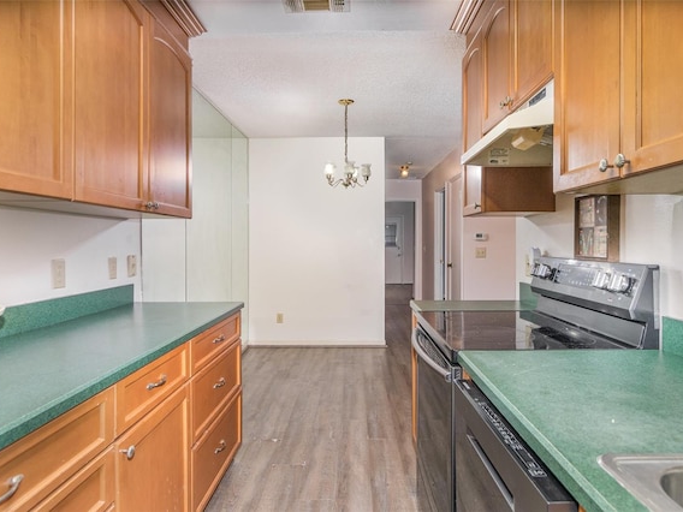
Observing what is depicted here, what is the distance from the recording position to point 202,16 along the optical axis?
185 centimetres

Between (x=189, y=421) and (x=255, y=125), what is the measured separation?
3.14m

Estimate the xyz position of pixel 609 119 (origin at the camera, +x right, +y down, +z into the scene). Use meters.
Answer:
(0.69, -0.35, 0.96)

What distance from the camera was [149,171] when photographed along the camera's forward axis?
1.63m

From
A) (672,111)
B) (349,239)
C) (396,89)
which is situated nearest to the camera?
(672,111)

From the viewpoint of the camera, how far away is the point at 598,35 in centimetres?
100

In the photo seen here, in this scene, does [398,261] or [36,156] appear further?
[398,261]

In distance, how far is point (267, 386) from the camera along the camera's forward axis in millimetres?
3165

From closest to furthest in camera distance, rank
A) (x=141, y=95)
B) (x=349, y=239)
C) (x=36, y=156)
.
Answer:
(x=36, y=156) → (x=141, y=95) → (x=349, y=239)

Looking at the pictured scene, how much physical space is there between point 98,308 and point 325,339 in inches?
111

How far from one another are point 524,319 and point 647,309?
52 cm

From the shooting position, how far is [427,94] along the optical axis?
303 cm

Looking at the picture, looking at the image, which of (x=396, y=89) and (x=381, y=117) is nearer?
(x=396, y=89)

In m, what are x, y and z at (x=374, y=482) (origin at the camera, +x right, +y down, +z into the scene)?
(0.17, 1.16, 1.90)

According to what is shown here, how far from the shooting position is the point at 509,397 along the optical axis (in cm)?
82

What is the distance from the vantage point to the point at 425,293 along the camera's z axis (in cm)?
669

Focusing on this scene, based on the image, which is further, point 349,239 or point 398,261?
point 398,261

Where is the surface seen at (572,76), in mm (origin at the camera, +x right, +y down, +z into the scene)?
(694, -539, 1110)

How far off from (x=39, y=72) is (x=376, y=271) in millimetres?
3568

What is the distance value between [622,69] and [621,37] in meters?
0.08

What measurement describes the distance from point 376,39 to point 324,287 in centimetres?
273

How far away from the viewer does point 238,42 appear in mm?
2321

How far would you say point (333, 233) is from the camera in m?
4.33
